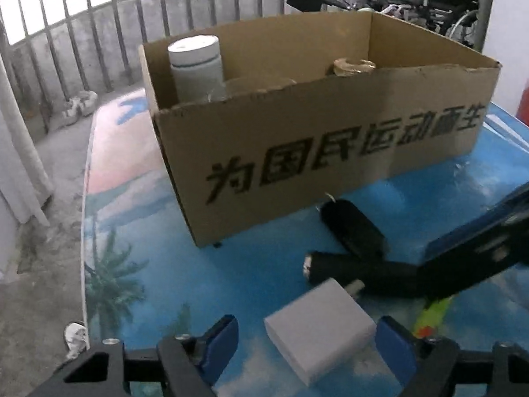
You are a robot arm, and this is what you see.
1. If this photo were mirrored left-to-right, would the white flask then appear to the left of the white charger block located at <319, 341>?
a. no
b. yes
a
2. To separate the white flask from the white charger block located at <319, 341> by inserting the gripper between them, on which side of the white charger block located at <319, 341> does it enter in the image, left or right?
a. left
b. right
a
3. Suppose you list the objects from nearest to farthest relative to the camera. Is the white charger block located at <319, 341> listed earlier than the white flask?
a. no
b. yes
b
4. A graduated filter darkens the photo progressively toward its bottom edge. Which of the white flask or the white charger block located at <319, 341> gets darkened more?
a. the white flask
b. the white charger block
b
